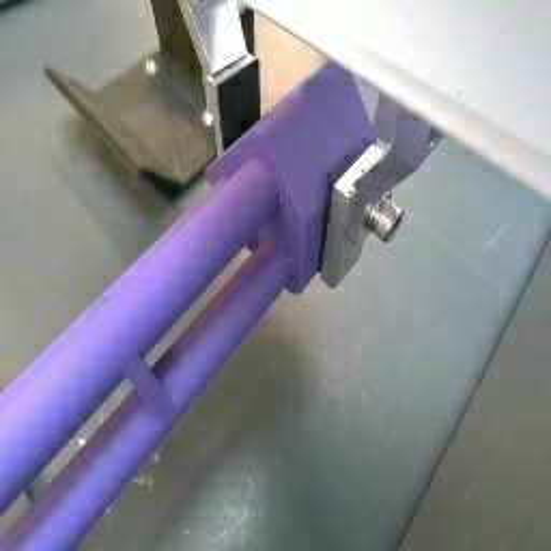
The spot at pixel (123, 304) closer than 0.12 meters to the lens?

yes

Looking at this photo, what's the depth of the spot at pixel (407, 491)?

0.166 meters

